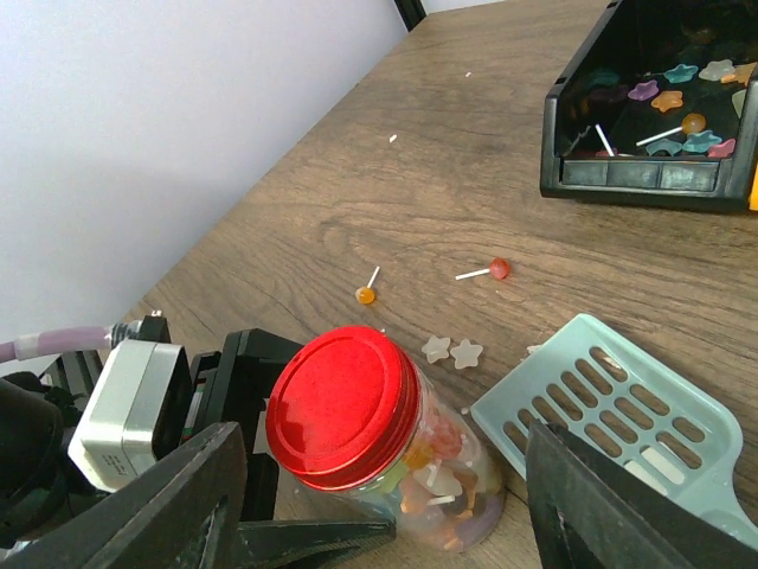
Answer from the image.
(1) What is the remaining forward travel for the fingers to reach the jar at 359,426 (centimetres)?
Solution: 5.6 centimetres
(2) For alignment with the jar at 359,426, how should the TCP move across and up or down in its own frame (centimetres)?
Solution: left: 0.8 centimetres and down: 4.4 centimetres
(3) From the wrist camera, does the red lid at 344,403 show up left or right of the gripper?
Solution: left
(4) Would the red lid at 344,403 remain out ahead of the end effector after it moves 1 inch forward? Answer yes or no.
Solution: yes
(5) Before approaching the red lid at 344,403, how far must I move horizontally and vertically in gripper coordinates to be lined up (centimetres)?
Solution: left: 1.5 centimetres and down: 4.3 centimetres
